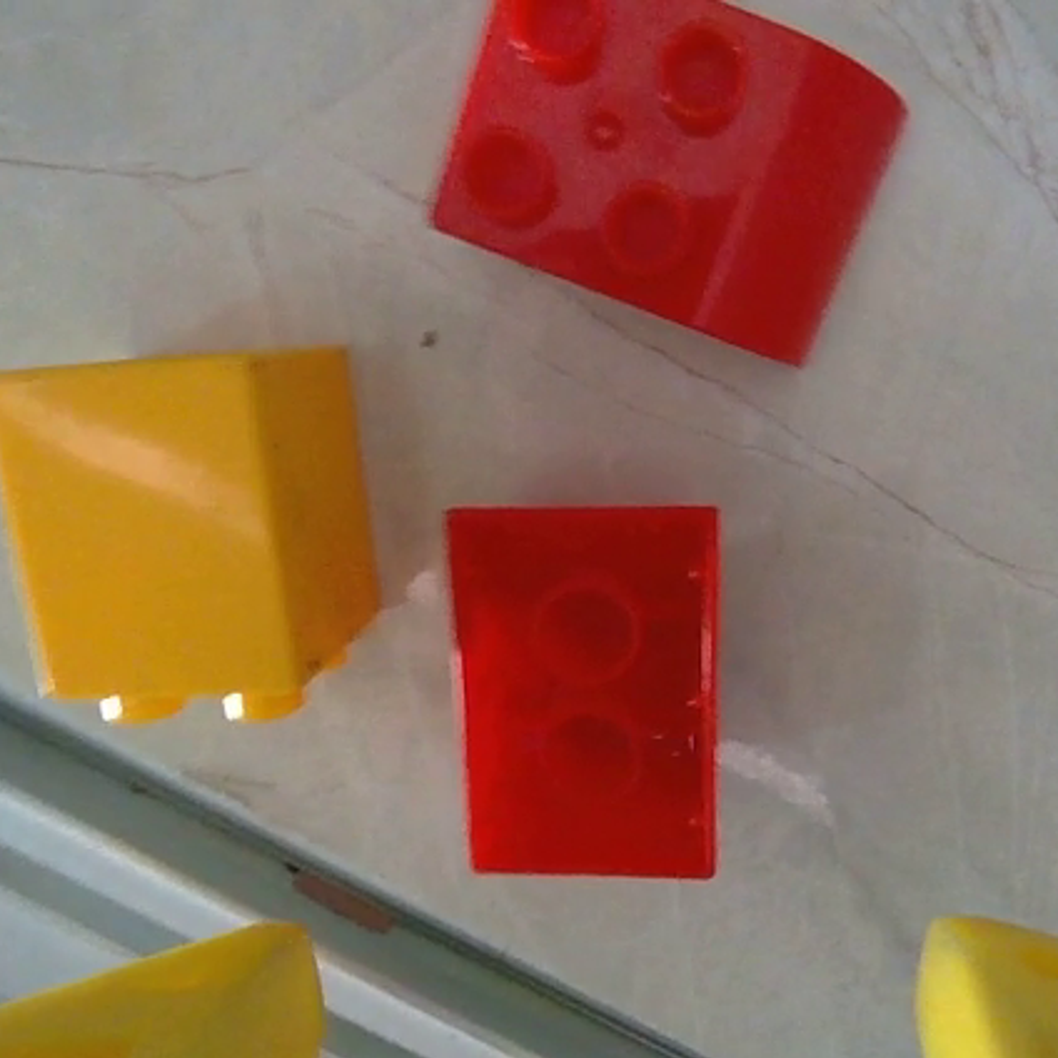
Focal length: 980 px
- With only rightward moves allowed in the camera's view, which of the red brick at (582, 687) or the yellow brick at (175, 525) should be moved to close the gap between them?
A: the red brick B: the yellow brick
- B
- If you scanned the image starting at its left edge, which would you reach last, the yellow brick at (175, 525) or the red brick at (582, 687)?
A: the yellow brick B: the red brick
- B
